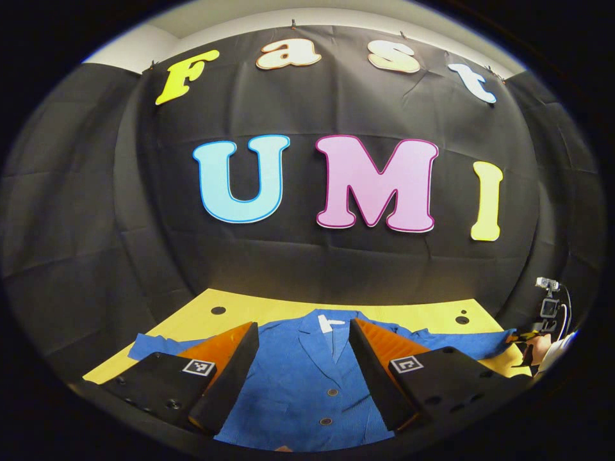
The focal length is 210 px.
camera depth of the white neck tag (inches):
22.7
closer to camera (point 311,107 vs the yellow wooden table @ 250,309):
point 311,107
depth to point 419,137 (inches):
18.6
point 351,383 z-depth (inches):
13.0
